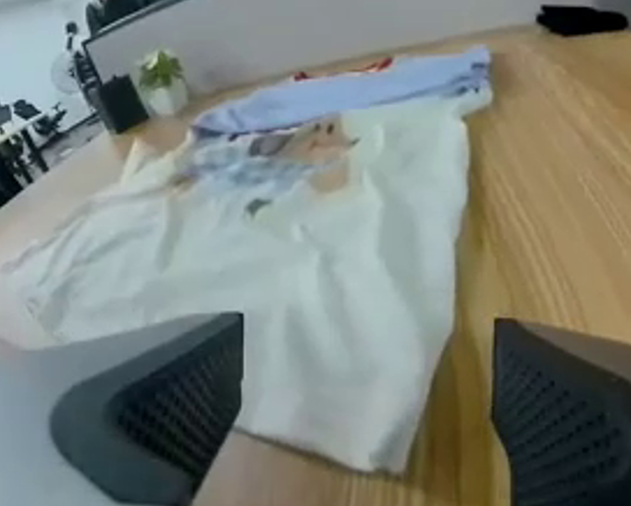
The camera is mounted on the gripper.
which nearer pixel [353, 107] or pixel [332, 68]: Pixel [353, 107]
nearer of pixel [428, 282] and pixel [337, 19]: Pixel [428, 282]
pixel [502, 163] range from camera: 250 millimetres
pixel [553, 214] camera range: 195 millimetres
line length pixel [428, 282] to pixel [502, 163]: 134 millimetres
